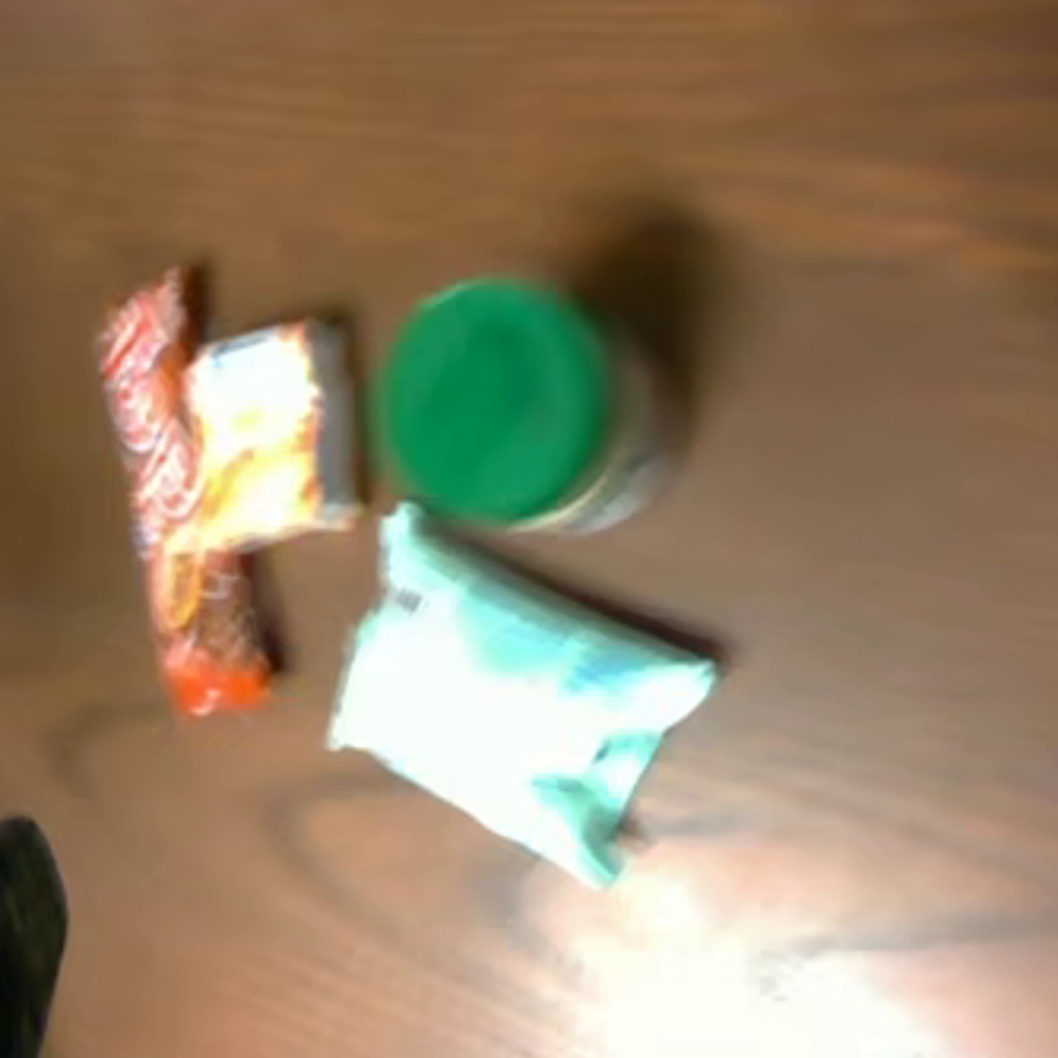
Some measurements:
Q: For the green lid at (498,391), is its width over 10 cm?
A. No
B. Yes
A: A
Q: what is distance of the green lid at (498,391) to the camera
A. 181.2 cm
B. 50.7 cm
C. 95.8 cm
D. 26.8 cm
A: D
